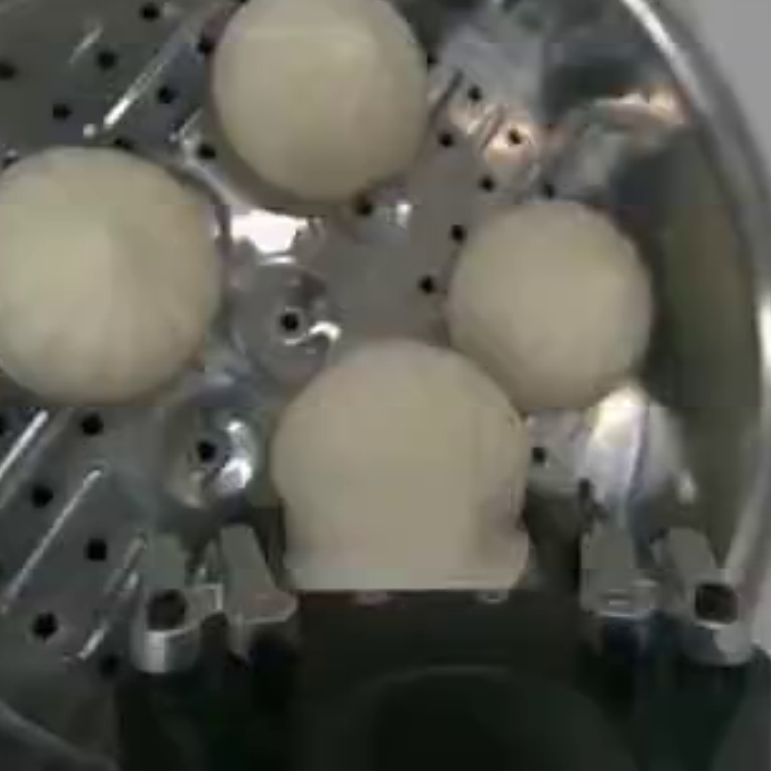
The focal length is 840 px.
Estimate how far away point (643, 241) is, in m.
0.297
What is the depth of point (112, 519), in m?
0.249
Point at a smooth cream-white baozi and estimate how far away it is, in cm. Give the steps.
Pixel: (89, 259)
Edges: (89, 150), (89, 400)
Span in the image = 400 - 150 = 250 px
Physical span ~ 7.0 cm
Distance = focal length * physical span / span in the image = 840 * 7.0 / 250 = 23.5 cm
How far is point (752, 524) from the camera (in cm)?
23.9
